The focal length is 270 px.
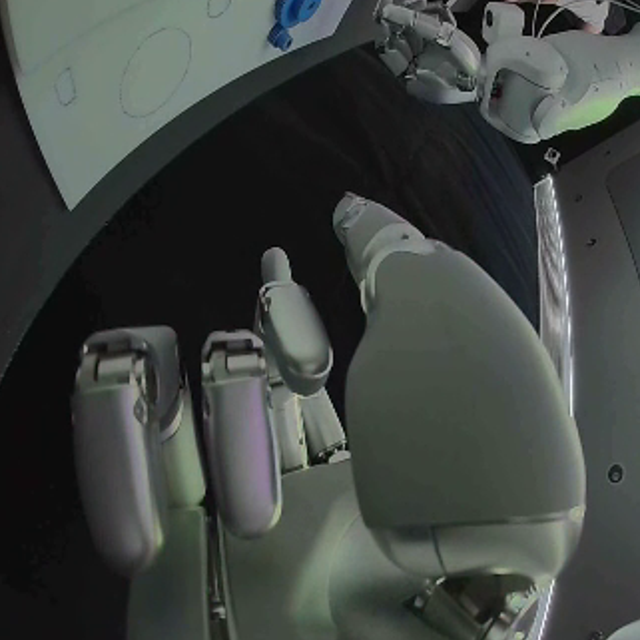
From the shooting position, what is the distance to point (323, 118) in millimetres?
744

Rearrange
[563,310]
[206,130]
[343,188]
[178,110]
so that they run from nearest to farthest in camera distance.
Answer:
[178,110]
[206,130]
[343,188]
[563,310]

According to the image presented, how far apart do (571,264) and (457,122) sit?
121.9 cm

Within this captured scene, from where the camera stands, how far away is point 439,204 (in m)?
1.027

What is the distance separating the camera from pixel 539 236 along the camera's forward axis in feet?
6.022

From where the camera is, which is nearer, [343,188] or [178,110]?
[178,110]

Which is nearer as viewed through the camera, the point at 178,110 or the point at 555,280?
the point at 178,110

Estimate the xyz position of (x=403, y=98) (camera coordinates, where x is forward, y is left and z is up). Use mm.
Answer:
(1057, -376, 839)

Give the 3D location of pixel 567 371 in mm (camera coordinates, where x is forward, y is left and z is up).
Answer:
(1134, -1426, -266)

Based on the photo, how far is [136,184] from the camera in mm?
240

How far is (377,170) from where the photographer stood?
0.842m

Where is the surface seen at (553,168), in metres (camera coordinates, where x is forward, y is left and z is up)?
(1.999, -2.479, 1.307)

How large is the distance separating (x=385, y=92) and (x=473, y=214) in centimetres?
66.6

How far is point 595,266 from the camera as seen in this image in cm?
122.1

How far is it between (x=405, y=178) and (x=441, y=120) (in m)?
0.669

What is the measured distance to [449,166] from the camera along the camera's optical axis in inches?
45.55

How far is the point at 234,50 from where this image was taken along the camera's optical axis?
0.202 metres

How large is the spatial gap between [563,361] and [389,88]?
1574mm

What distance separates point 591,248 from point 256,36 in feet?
7.643

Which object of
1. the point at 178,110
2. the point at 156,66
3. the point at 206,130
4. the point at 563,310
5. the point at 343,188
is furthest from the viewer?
the point at 563,310

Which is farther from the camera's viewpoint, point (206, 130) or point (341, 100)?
point (341, 100)

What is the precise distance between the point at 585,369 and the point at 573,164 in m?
2.039

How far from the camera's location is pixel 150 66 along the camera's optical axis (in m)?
0.137
